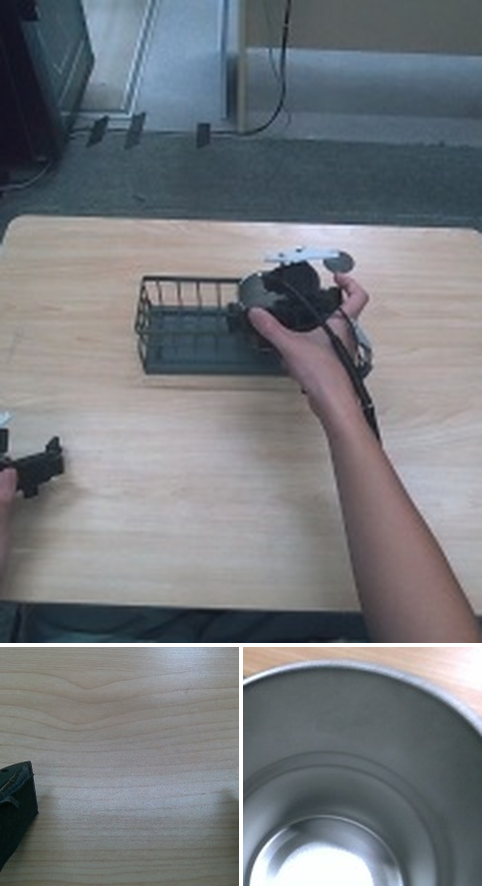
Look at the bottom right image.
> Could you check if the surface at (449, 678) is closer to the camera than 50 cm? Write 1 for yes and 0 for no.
1
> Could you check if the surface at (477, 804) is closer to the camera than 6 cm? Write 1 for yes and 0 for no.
0
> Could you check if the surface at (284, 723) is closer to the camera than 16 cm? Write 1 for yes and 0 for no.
1
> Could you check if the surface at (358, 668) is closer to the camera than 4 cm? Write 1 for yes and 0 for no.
0
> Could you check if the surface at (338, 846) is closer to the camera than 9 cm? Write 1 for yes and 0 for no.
0
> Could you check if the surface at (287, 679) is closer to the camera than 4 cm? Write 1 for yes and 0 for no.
0
